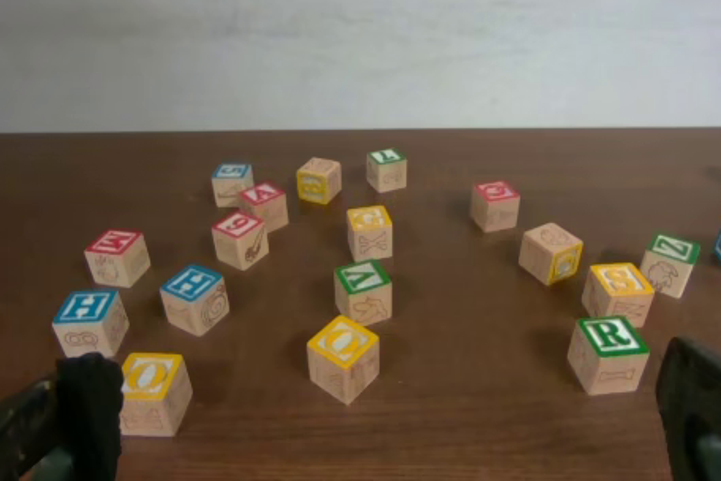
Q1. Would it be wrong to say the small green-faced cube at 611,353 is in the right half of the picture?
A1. no

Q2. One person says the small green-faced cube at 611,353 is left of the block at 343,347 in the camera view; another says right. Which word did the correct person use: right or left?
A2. right

